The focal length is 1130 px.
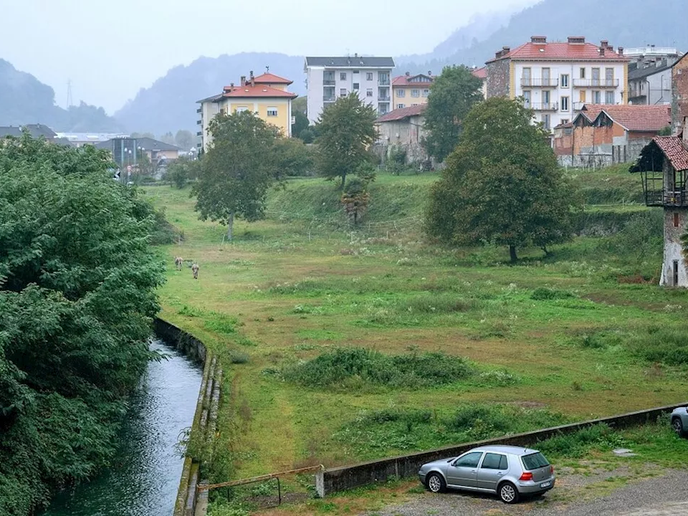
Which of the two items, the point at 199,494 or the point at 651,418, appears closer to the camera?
the point at 199,494

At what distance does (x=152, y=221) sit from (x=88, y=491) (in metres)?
20.3

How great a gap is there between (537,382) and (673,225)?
86.6 feet

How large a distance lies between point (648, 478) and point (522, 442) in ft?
13.8

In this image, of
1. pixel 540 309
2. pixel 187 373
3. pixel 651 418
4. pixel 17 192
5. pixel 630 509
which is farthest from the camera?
pixel 540 309

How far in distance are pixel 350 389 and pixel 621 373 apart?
1068 centimetres

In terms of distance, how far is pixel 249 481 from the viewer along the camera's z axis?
1088 inches

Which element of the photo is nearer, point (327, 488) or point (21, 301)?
point (327, 488)

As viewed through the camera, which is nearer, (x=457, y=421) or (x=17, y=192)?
(x=457, y=421)

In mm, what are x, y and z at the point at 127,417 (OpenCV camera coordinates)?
(-7769, 5715, 40520)

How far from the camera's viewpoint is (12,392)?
30.5 m

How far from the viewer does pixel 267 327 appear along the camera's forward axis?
58198 millimetres

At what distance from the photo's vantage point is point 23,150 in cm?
6179

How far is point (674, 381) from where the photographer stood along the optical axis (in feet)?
137

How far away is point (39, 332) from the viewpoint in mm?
33242

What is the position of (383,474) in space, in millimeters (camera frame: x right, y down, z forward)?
(976, 5414, 28216)

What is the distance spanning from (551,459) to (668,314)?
28.9 m

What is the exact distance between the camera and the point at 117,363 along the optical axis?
39.0 meters

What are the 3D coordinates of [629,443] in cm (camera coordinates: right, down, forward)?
(792, 516, 3132)

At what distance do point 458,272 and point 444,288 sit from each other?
945 cm

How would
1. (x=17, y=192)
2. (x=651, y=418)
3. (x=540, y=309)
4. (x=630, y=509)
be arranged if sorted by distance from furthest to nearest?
(x=540, y=309)
(x=17, y=192)
(x=651, y=418)
(x=630, y=509)

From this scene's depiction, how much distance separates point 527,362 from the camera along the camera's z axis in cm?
4636

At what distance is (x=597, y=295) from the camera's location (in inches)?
2533
